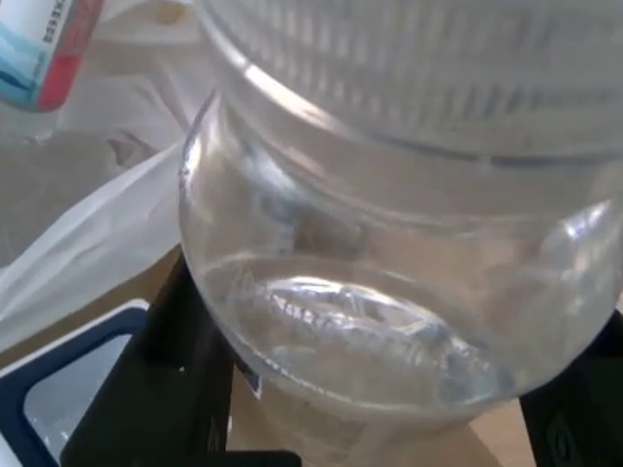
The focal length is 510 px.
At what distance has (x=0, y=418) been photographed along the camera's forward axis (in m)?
0.215

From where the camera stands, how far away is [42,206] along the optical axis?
0.347 m

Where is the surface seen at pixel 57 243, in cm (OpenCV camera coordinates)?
(-13.4, 0.5, 26.5)

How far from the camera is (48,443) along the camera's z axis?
0.218 m

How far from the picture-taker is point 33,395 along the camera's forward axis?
0.742 feet

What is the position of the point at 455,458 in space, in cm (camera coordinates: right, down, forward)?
(13.0, 20.4, 45.1)

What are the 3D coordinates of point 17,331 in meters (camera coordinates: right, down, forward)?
(-0.140, 0.047, 0.240)

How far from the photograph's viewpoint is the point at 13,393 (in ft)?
0.730

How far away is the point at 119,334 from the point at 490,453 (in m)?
0.369

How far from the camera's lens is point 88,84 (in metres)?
0.384

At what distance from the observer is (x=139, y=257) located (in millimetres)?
324

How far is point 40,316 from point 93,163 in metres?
0.157

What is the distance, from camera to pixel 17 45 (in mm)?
312

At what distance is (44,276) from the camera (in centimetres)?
26.0

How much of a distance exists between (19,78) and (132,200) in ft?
0.389
